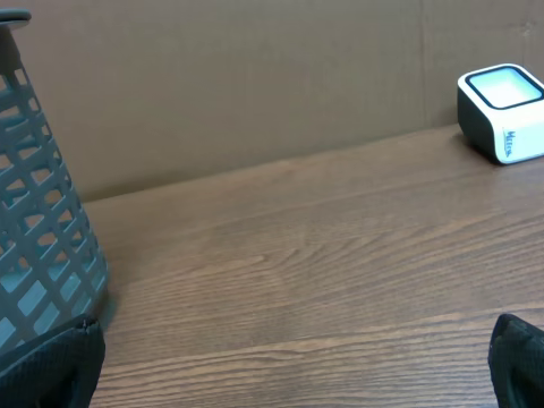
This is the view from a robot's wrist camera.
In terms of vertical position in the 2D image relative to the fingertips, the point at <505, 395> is further down.
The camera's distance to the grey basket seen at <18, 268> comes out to 10.5 in.
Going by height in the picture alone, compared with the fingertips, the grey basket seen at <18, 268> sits higher.
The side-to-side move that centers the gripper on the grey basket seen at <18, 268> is 7.8 in to the left.
